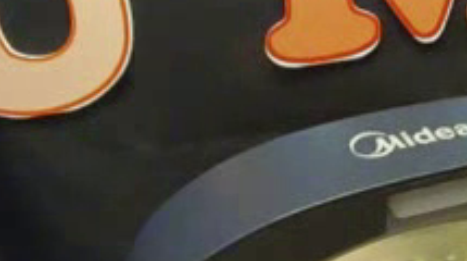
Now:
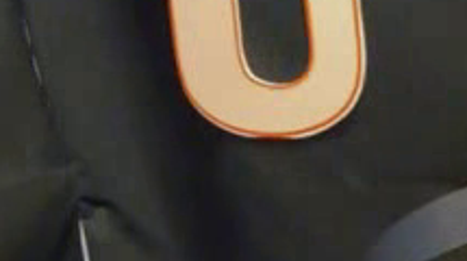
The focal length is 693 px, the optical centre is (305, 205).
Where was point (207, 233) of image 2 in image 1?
[1, 229]
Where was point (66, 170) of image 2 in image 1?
out of view
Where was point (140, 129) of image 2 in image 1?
out of view
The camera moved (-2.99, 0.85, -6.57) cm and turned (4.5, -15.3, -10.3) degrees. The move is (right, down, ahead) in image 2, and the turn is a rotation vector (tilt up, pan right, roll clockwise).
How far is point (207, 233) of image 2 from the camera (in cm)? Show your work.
Match in image 1: (1, 229)
Lens distortion: too large to triangulate
Depth: about 105.9 cm
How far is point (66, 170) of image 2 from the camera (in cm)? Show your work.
Match in image 1: out of view, so can't triangulate
Depth: about 102.8 cm
